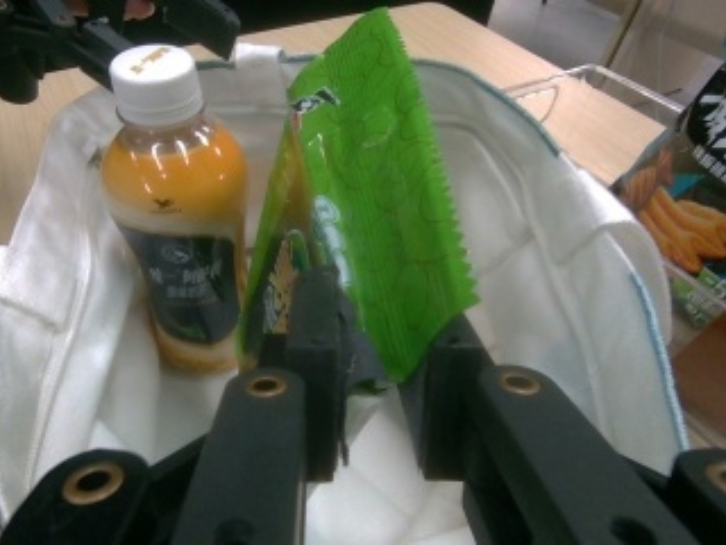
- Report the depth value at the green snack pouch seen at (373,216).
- 104 millimeters
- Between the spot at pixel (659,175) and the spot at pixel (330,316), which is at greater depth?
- the spot at pixel (659,175)
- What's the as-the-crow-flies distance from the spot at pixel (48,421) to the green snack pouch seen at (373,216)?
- 138 millimeters
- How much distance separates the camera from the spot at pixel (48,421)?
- 160 millimeters
